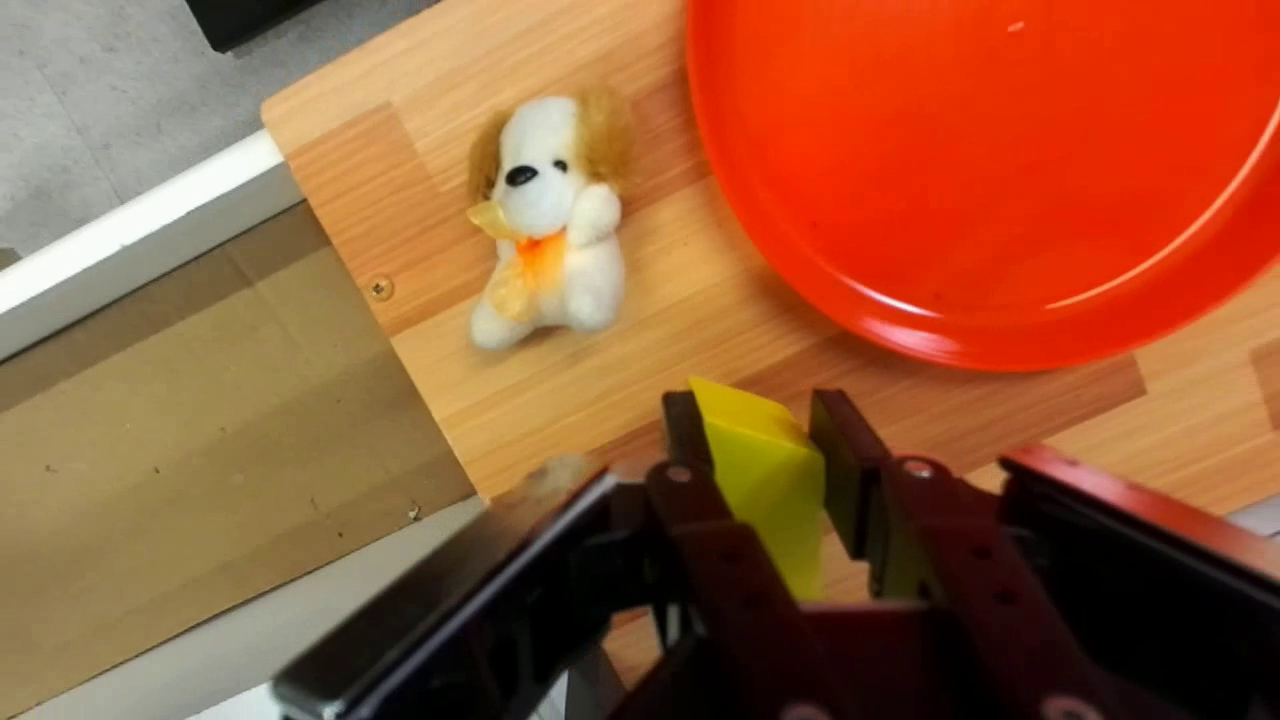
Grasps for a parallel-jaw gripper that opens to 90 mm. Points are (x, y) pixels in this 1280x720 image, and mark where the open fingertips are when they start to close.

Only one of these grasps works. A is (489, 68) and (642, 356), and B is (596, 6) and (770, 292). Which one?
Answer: A

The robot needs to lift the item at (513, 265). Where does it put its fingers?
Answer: [[553, 59], [565, 368]]

